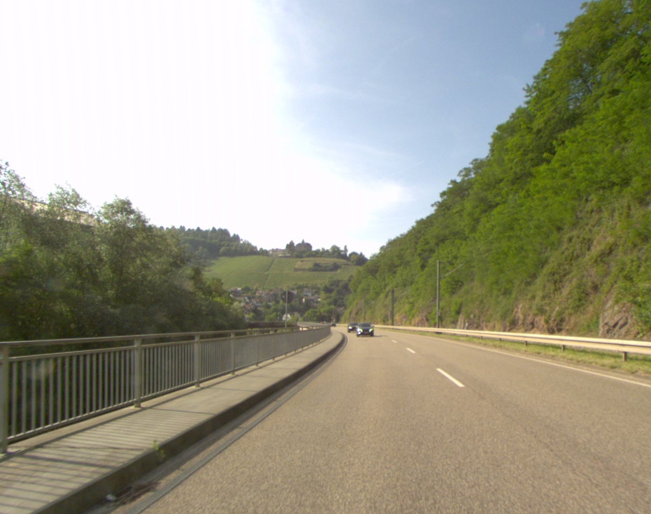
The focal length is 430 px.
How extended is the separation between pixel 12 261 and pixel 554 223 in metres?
38.8

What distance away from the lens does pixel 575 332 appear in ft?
89.0

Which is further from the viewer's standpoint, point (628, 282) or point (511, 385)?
point (628, 282)

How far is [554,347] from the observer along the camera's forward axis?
14684mm

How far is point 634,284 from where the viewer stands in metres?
23.0

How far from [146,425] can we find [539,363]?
511 inches

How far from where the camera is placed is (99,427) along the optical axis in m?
6.72

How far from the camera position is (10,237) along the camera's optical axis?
3784 cm

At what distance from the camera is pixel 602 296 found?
84.7ft

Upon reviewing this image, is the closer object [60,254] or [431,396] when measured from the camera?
[431,396]

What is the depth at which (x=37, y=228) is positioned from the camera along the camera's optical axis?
121ft

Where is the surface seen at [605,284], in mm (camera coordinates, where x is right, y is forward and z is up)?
(19150, 26630, -1714)

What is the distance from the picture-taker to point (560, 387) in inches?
357

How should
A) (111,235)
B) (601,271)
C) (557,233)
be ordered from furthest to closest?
(111,235)
(557,233)
(601,271)

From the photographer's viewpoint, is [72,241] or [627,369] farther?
[72,241]

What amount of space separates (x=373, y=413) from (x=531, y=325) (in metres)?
31.2

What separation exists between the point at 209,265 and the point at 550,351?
42.8 metres

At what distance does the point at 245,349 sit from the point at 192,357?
3605mm

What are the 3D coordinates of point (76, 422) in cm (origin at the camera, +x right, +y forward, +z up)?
(-323, 609, -223)

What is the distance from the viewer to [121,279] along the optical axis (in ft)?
130

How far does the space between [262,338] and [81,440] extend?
344 inches

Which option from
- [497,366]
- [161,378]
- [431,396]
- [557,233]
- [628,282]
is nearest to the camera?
[161,378]

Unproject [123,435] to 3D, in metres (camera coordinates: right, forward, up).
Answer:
(-2.77, 6.27, -2.53)
